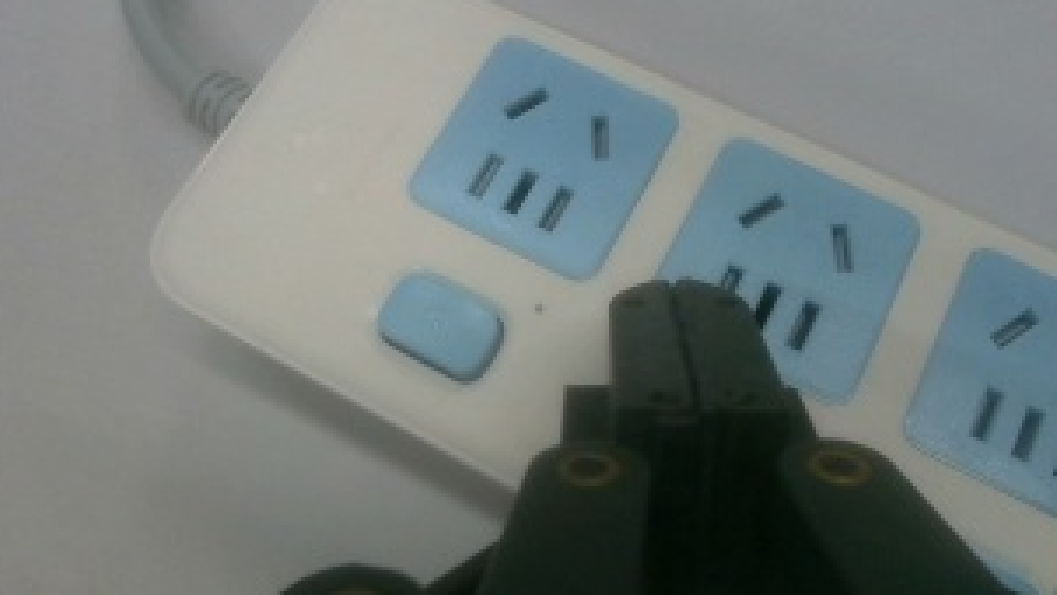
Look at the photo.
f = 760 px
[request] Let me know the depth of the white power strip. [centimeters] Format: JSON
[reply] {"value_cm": 11.3}
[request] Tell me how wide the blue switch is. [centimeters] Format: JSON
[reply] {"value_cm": 1.2}
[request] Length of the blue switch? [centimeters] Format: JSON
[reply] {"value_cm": 1.8}
